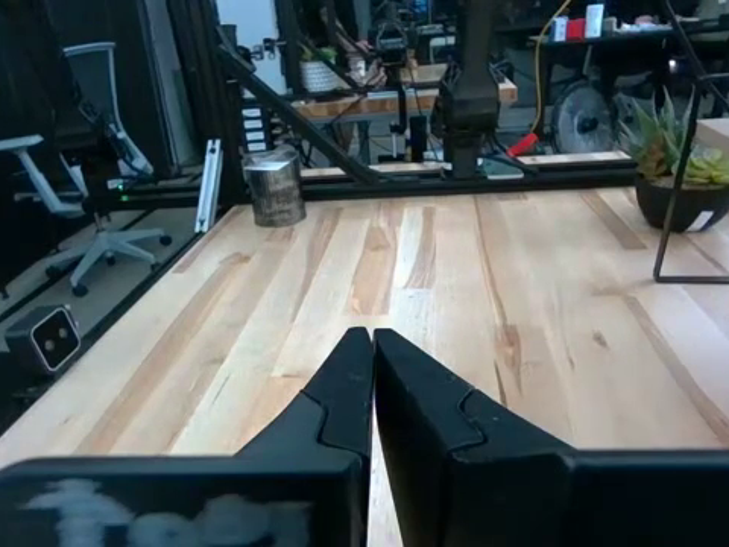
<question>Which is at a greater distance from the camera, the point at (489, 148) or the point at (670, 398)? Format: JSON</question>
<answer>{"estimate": "point at (489, 148)"}</answer>
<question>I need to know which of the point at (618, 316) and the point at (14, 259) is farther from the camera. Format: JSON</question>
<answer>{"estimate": "point at (14, 259)"}</answer>
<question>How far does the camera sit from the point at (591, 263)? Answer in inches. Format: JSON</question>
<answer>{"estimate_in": 20.3}</answer>
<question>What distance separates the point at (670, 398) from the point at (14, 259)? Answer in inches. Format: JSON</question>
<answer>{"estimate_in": 124.3}</answer>
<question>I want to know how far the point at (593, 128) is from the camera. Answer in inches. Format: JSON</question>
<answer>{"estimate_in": 128.0}</answer>
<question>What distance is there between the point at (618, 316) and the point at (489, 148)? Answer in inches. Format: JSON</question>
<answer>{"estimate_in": 17.8}</answer>
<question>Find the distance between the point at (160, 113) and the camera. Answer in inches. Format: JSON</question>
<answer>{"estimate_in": 140.5}</answer>
